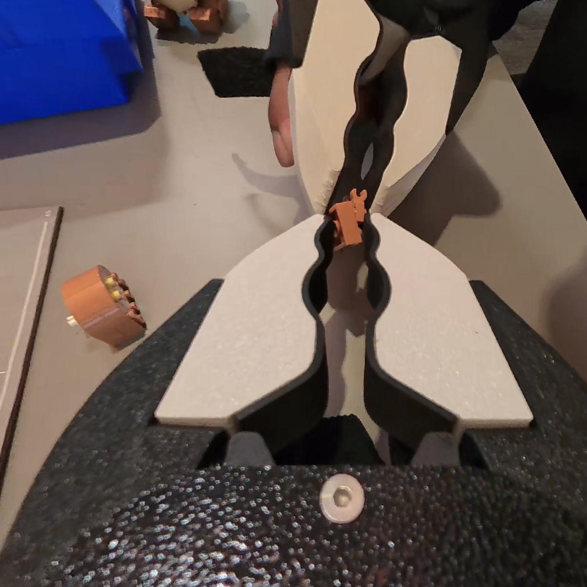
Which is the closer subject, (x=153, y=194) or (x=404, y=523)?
(x=404, y=523)

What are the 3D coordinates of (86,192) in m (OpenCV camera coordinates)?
(-0.123, -0.064, 0.238)

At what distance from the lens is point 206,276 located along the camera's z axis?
212 millimetres

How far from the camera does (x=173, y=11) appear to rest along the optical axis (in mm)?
285

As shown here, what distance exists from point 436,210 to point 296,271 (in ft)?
0.518

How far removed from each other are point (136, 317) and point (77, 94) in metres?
0.165

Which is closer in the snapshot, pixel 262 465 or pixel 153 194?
pixel 262 465

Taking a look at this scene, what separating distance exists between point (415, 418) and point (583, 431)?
27 mm

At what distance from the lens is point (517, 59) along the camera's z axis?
698 mm

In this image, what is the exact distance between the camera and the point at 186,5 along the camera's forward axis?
0.269 meters

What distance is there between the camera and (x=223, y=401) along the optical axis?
71 mm

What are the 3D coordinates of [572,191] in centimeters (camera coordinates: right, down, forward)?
(19.8, -7.2, 22.5)

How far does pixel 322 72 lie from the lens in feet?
0.418

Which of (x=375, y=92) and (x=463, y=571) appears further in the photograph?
(x=375, y=92)

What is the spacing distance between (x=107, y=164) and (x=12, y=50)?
0.238 ft

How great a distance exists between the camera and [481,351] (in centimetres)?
7.2

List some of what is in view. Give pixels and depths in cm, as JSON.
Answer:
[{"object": "small brown brick assembly", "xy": [348, 224], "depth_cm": 13.2}, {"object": "brown round brick assembly", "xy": [102, 313], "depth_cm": 17.9}, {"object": "grey table", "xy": [204, 191], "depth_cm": 23.4}]

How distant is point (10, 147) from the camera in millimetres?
255
